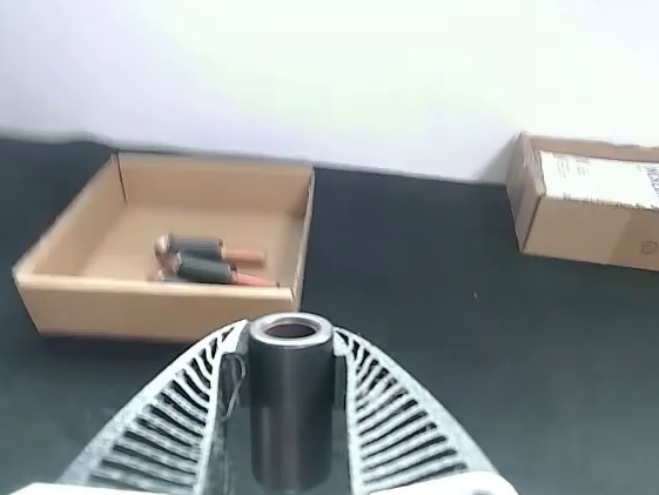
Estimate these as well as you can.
excess range of the spot at [465, 47] relative to the spot at [397, 401]: 323 millimetres
relative depth the spot at [116, 247] wrt the dark sleeve @ [290, 400]: 260 millimetres
distance the spot at [112, 77] to the dark sleeve @ [290, 400]: 450 millimetres
the spot at [356, 374] range from camera: 113 millimetres
